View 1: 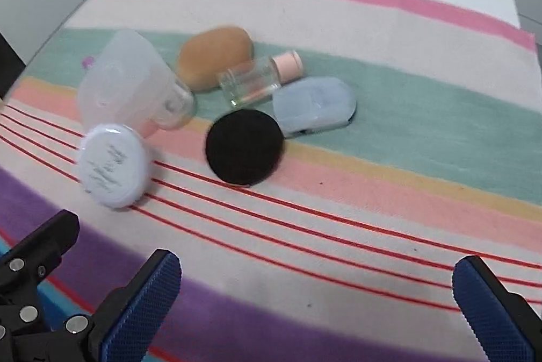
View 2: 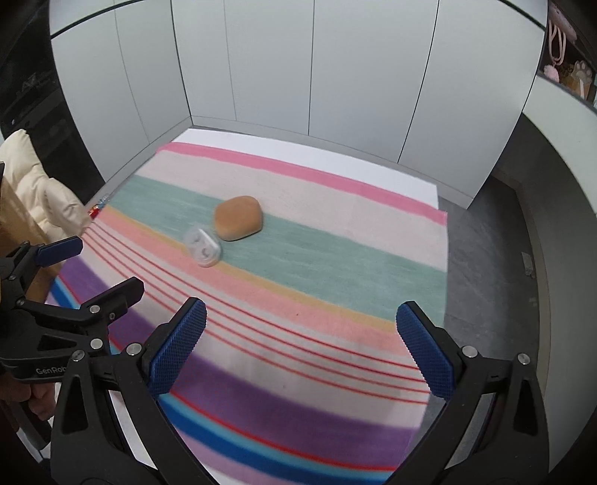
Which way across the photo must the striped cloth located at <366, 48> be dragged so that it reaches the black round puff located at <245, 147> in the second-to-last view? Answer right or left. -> left
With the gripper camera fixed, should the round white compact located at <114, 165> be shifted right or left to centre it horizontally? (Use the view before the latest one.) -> right
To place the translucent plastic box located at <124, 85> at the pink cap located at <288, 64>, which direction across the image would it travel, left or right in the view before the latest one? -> right
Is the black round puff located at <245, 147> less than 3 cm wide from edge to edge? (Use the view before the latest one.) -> no
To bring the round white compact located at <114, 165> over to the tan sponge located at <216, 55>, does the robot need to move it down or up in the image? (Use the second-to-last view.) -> up
